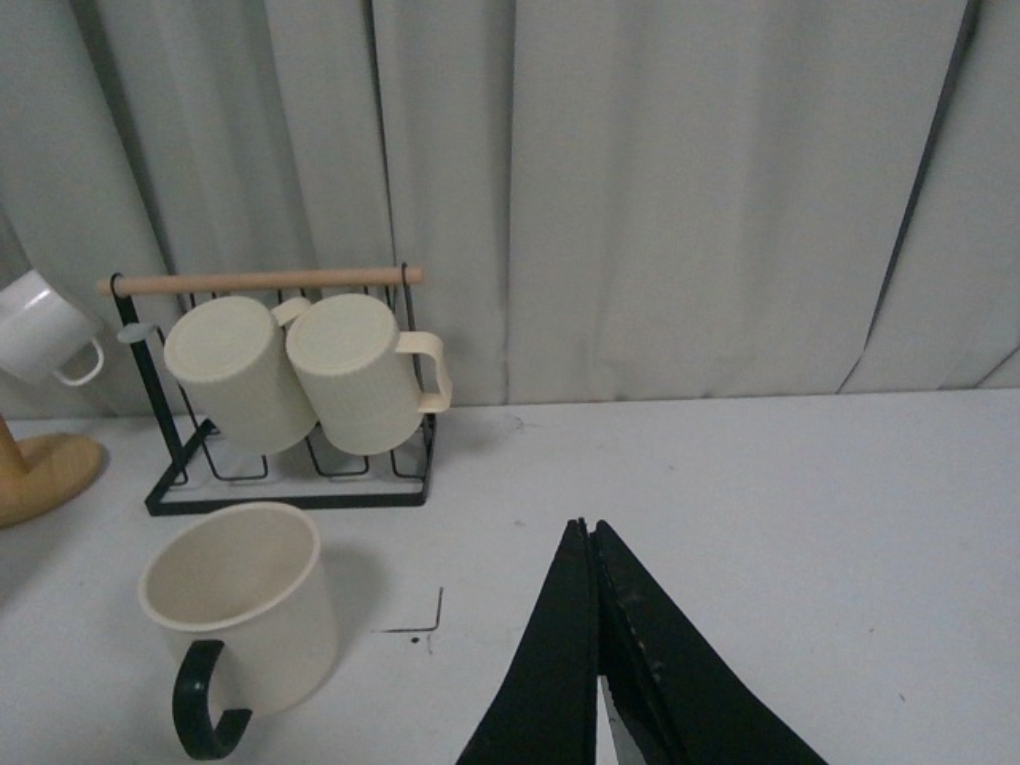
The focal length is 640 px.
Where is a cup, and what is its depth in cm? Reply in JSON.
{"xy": [235, 593], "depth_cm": 39.7}
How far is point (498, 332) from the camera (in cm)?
58.1
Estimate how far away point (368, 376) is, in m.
0.417
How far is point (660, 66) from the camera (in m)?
0.457
